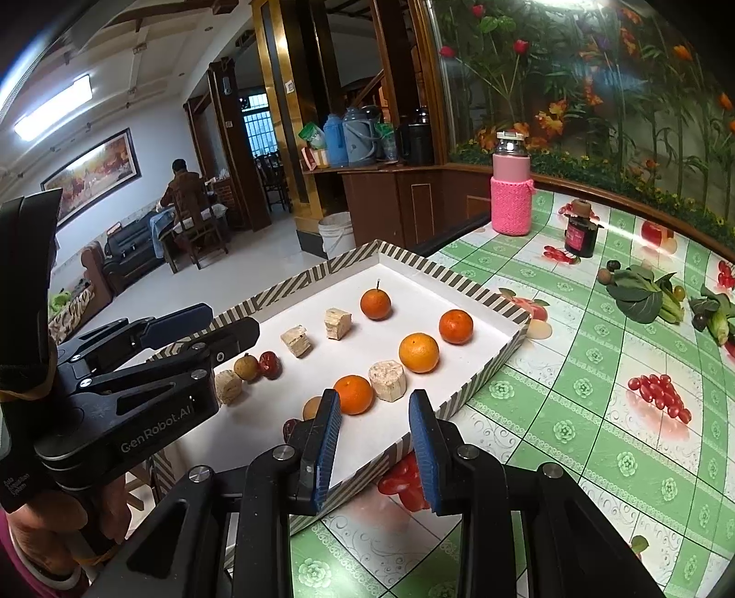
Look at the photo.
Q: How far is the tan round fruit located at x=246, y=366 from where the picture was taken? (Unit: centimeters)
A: ~23.8 cm
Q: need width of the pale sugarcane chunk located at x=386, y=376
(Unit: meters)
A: ~0.026 m
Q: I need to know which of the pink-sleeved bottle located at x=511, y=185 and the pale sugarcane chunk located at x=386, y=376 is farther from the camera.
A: The pink-sleeved bottle
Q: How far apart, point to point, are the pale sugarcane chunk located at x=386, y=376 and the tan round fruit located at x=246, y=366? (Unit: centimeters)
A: ~12.6 cm
